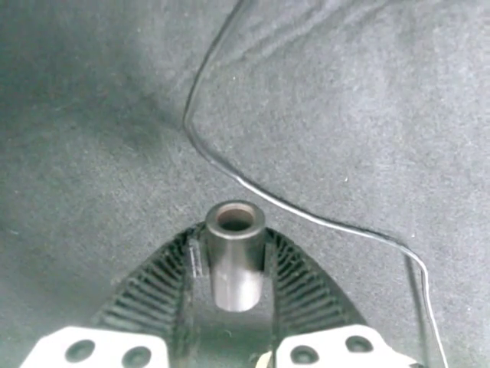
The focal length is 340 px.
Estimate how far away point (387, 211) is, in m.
0.191
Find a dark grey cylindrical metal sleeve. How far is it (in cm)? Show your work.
Location: (235, 222)
Endpoints: (208, 256), (263, 256)
Apparent span = 263 - 208 = 55 px
Real span ≈ 1.9 cm
Distance from the camera = focal length × real span / apparent span = 340 × 1.9 / 55 = 11.7 cm
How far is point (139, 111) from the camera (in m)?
0.161
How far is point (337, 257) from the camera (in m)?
0.209
